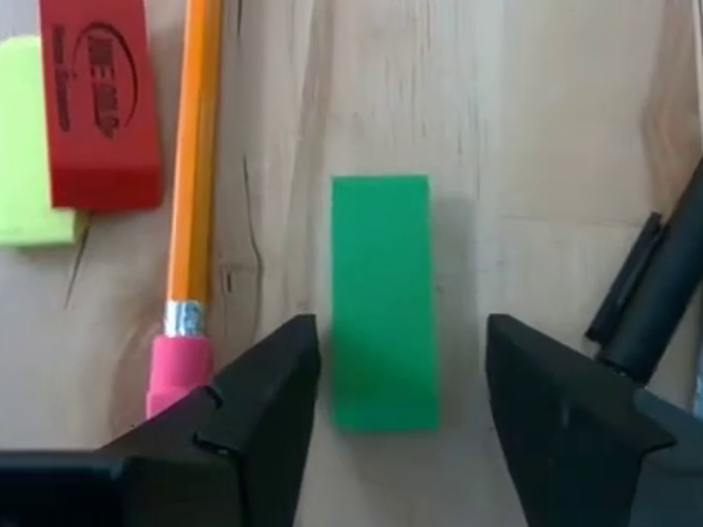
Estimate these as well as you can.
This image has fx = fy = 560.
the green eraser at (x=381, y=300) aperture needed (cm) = 1.8
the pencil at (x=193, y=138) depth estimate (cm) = 10.8
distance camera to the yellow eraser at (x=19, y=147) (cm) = 11.2
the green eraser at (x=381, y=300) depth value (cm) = 9.7
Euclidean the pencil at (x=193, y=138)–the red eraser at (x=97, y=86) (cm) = 2.0
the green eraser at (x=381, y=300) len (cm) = 4.5
